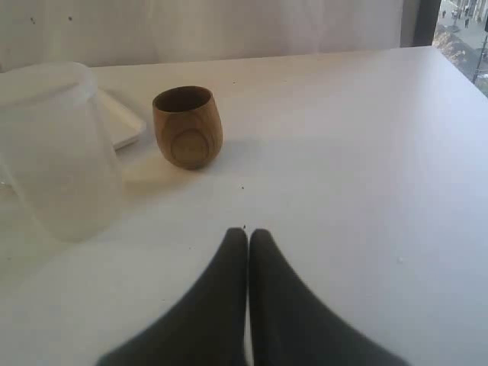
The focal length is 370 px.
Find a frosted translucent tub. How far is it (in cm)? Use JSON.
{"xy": [56, 149], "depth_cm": 31.7}
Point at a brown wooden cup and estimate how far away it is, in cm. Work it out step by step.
Position in the image: (187, 125)
Edge pixels: (177, 87), (198, 169)
Size in the image = √((198 - 177)² + (169 - 87)²) = 85 px
Real size ≈ 10.4 cm
Distance from the camera = focal length · real size / size in the image = 370 · 10.4 / 85 = 45.3 cm
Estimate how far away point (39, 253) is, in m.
0.376
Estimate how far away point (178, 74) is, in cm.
75.6
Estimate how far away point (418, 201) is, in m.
0.380
